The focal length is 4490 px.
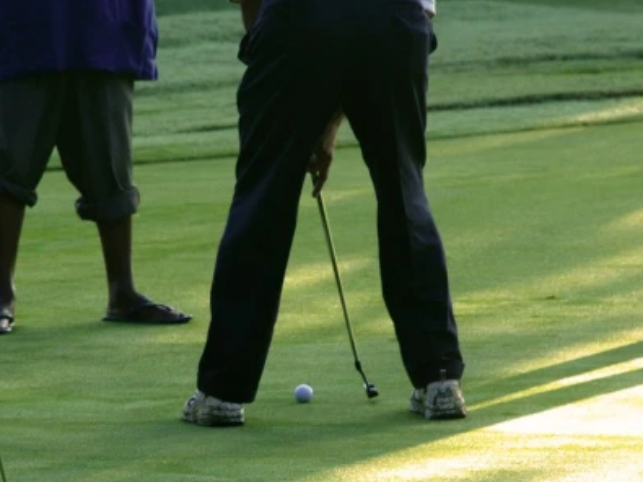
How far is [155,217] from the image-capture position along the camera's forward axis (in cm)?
2002

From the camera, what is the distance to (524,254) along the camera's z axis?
16.8 m

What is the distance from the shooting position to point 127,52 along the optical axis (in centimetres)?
1468

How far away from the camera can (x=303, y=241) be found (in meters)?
17.9

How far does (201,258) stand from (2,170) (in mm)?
2845

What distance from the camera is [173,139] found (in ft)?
95.8

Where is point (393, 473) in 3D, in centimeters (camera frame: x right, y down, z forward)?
(15, 50, 961)

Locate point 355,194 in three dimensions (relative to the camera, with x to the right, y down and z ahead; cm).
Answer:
(16, -22, 2099)

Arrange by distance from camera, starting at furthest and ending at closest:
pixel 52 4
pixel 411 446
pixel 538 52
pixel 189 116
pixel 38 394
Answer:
pixel 538 52
pixel 189 116
pixel 52 4
pixel 38 394
pixel 411 446

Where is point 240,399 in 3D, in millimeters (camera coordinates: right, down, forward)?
(-198, 386, 10910)

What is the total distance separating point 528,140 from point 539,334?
12.4m

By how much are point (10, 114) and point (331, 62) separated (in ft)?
13.5

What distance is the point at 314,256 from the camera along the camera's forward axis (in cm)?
1716

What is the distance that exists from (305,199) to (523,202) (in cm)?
105

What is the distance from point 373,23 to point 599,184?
9986 mm

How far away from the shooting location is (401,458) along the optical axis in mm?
9940

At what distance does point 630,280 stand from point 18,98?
2282 millimetres

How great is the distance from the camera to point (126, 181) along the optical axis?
1494 centimetres

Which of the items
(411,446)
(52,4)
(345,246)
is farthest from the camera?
(345,246)

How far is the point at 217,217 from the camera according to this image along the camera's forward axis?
19.8 metres

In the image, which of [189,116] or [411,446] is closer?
[411,446]

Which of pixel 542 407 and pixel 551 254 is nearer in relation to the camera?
pixel 542 407

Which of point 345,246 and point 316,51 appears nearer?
point 316,51
